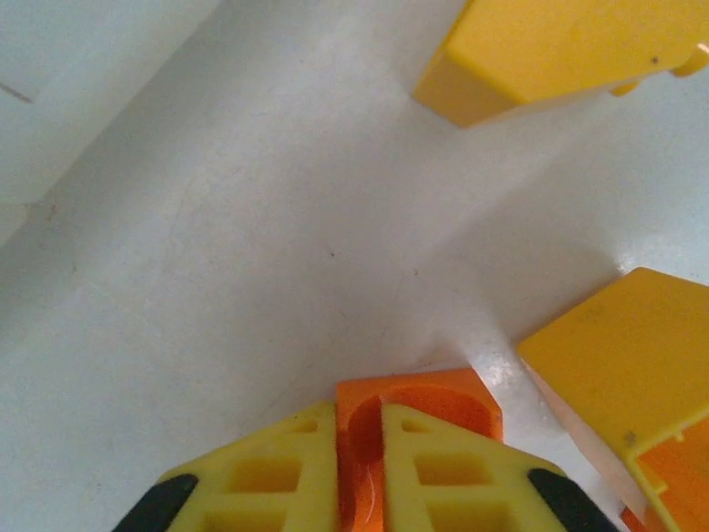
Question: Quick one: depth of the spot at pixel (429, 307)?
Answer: 3.7 inches

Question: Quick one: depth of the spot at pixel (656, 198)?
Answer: 3.6 inches

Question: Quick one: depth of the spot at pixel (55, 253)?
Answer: 3.6 inches

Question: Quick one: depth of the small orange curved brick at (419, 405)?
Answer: 3.5 inches

